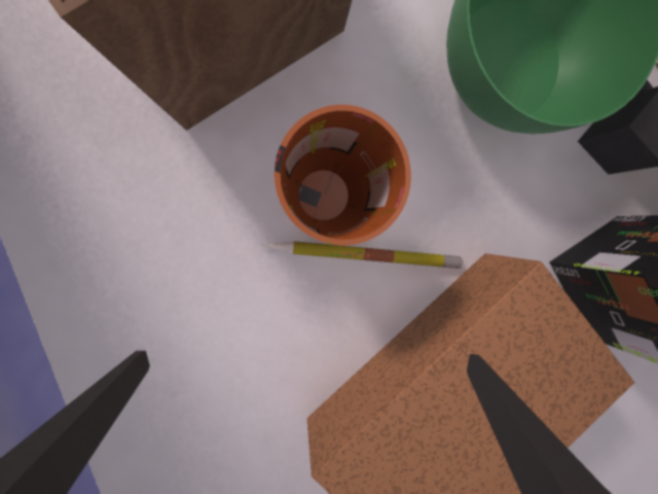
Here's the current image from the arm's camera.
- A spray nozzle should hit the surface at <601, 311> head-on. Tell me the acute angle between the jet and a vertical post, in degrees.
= 90
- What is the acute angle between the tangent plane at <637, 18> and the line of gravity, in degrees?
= 4
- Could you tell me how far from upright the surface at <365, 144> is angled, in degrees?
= 3
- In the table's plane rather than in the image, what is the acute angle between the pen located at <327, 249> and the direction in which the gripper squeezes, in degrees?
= 5
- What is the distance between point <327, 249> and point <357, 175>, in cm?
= 5.4
